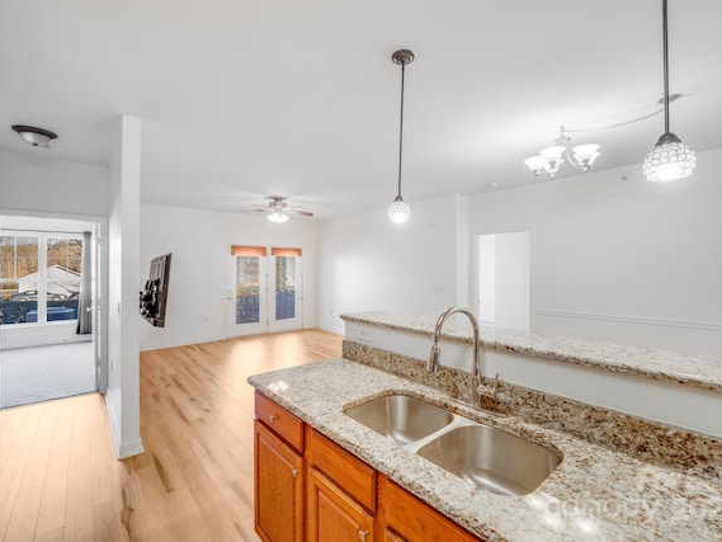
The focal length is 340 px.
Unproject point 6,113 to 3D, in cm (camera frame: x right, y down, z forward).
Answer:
(-280, -125, 271)

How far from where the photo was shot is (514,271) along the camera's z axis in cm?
689

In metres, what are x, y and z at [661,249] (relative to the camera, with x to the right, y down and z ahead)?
(3.48, -0.25, 3.92)

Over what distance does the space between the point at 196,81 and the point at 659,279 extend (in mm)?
5050

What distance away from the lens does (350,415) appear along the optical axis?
1553mm

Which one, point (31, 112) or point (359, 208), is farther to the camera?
point (359, 208)

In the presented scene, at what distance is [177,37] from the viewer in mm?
1845

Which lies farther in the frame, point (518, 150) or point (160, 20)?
point (518, 150)

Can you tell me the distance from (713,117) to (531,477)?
342cm

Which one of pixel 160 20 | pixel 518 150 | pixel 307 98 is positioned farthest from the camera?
pixel 518 150

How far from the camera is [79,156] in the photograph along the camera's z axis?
370 cm

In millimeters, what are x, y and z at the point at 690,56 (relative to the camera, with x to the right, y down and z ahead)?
(1942, -1261, 1991)

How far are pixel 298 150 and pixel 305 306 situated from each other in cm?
529

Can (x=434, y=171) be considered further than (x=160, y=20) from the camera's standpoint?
Yes

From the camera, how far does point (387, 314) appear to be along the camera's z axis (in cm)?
247

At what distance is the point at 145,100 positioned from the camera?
2.54 meters

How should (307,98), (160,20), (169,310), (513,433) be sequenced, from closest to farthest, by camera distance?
(513,433) < (160,20) < (307,98) < (169,310)

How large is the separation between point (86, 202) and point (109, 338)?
5.41 feet

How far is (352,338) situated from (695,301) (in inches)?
157

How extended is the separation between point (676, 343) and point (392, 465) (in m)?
4.48

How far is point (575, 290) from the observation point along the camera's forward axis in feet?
15.1

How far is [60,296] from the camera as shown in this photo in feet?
22.8

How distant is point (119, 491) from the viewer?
2.34 m
